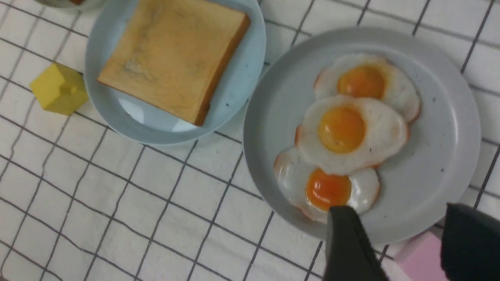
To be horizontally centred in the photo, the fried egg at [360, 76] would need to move left.
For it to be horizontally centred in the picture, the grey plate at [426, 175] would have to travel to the left.
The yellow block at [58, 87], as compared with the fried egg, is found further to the left in the image.
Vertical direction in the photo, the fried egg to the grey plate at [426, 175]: down.
